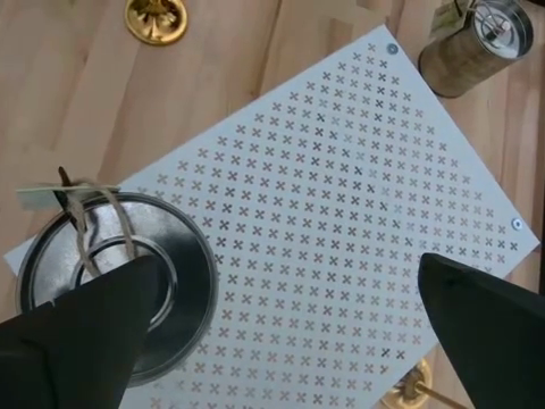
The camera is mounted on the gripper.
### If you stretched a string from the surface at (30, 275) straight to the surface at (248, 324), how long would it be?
about 13.7 cm

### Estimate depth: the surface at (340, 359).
about 24.8 cm

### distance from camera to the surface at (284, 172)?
about 26.2 cm

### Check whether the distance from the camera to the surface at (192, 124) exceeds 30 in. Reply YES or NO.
NO

